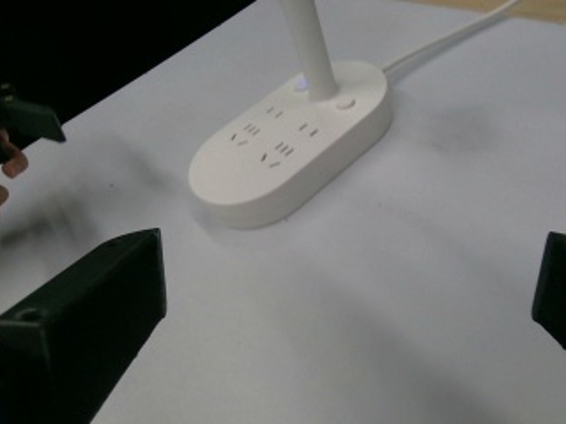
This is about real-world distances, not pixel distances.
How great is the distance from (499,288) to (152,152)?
334 millimetres

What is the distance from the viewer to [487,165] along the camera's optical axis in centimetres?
25.0

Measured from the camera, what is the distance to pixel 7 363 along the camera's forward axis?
0.061m

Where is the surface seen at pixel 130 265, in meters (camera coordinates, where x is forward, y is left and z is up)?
(0.081, 0.031, -0.011)

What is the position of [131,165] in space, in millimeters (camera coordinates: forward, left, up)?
(396, 151, 47)

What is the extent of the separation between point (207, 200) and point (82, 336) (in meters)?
0.212

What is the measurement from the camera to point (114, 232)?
33.7 centimetres

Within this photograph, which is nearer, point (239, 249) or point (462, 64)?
point (239, 249)

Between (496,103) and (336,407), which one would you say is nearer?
(336,407)

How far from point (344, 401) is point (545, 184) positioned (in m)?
0.177

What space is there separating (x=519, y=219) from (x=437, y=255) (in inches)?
2.06

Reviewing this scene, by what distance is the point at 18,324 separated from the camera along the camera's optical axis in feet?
0.197

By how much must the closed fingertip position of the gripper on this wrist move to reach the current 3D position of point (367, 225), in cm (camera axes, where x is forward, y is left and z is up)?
(14.1, -3.9, -0.2)

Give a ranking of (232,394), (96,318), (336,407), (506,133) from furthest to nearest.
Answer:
(506,133) > (232,394) > (336,407) > (96,318)

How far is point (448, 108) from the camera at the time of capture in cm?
29.9

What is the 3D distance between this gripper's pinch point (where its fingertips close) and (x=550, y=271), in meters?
0.053

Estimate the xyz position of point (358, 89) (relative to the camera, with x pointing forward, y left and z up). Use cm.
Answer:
(30.3, -6.0, 9.8)

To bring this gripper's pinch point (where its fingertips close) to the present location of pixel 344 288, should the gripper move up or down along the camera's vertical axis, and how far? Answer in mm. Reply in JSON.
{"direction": "down", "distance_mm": 40}

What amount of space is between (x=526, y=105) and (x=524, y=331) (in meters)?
0.178

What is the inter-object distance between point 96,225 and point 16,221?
0.110m

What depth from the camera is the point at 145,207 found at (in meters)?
0.345

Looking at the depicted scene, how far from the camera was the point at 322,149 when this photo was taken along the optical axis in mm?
270

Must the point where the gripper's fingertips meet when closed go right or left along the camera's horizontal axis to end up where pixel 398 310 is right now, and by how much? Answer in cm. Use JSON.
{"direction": "right", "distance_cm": 4.8}

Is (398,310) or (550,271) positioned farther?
(398,310)

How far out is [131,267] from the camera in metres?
0.081

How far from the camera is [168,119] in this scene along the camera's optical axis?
43.2 cm

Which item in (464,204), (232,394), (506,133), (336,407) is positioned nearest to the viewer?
(336,407)
